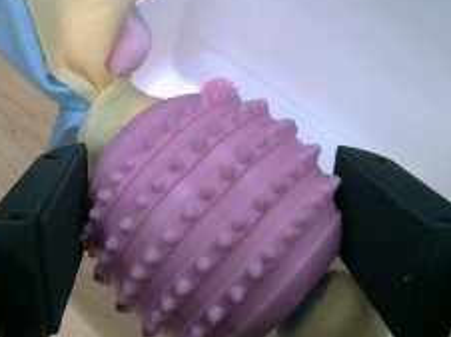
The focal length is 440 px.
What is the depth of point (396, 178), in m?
0.083
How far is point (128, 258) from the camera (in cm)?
8.6
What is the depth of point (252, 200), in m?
0.081
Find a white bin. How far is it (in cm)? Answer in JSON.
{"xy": [412, 74], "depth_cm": 28.1}
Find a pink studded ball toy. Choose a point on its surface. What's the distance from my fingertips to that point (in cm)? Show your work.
Where the fingertips would meet: at (209, 186), depth ~ 11.2 cm
Pink studded ball toy: at (212, 230), depth ~ 8.1 cm
Ahead = object depth - fingertip depth = 8.1 - 11.2 = -3.1 cm
Right of the fingertips ~ -0.2 cm
Down from the fingertips ~ 0.6 cm
Distance = sqrt(ahead**2 + right**2 + down**2) = sqrt((-3.1)**2 + (-0.2)**2 + 0.6**2) = 3.2 cm
